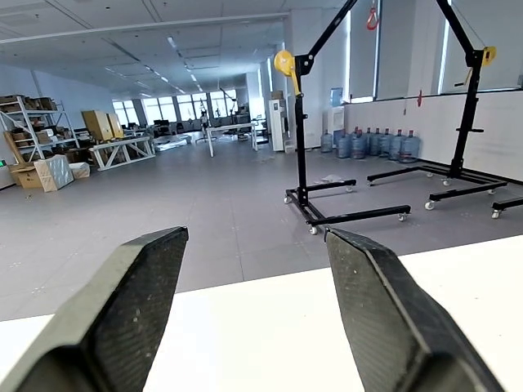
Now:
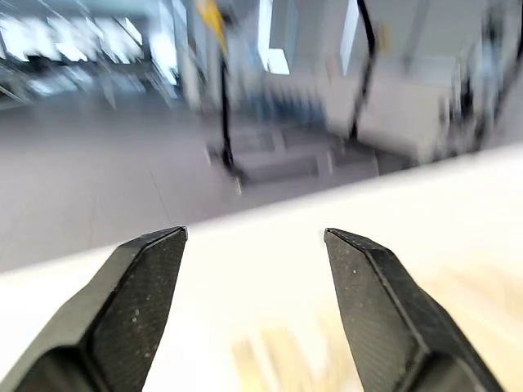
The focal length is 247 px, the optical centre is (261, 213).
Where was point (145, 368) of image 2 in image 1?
on the gripper
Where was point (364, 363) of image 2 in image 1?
on the gripper
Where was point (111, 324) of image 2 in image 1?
on the gripper
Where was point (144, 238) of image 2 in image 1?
on the gripper
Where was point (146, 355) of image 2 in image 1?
on the gripper
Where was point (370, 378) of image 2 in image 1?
on the gripper
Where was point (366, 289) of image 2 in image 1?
on the gripper
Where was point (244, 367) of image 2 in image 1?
out of view
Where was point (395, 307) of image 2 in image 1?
on the gripper
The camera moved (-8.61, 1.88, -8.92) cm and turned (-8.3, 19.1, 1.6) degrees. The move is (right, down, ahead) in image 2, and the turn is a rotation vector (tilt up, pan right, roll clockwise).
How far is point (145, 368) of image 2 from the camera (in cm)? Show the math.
In image 1: it moves with the camera, so can't triangulate
Estimated depth ~ 6.8 cm
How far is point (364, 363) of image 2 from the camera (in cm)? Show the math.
In image 1: it moves with the camera, so can't triangulate
Estimated depth ~ 6.9 cm
